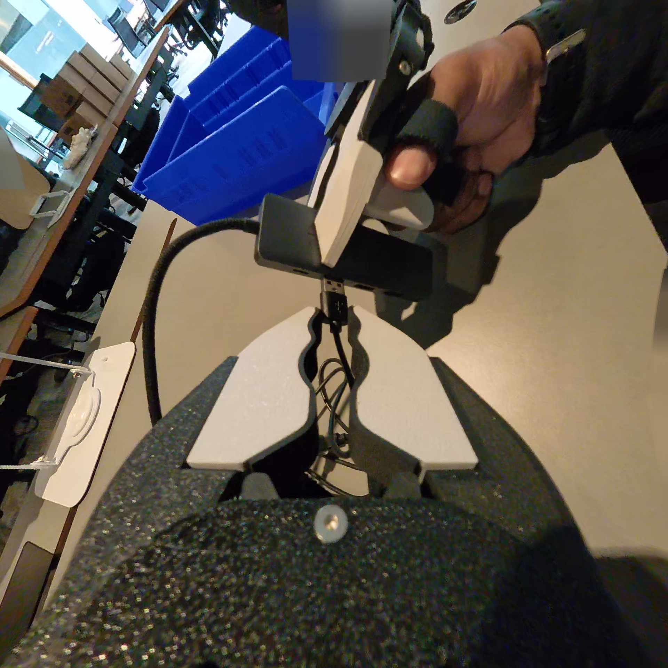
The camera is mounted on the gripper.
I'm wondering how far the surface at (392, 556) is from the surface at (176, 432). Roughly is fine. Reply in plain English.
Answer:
The 3D distance between the surface at (176, 432) and the surface at (392, 556) comes to 0.06 m.
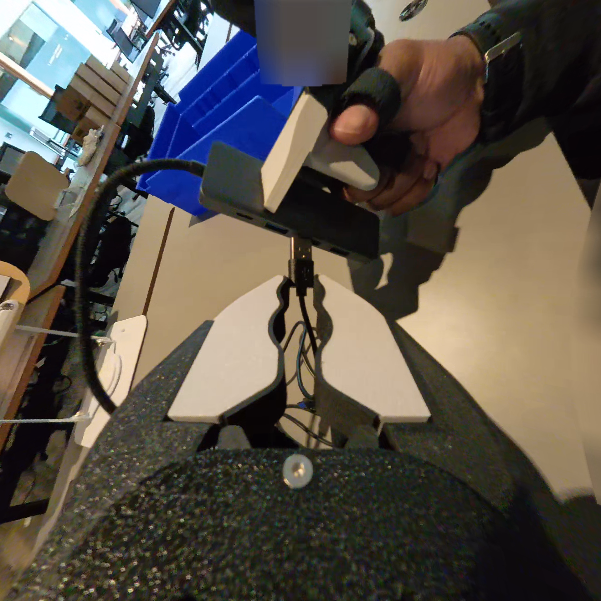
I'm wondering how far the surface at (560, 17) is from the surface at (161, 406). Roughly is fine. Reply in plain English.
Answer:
The 3D distance between the surface at (161, 406) and the surface at (560, 17) comes to 0.29 m.
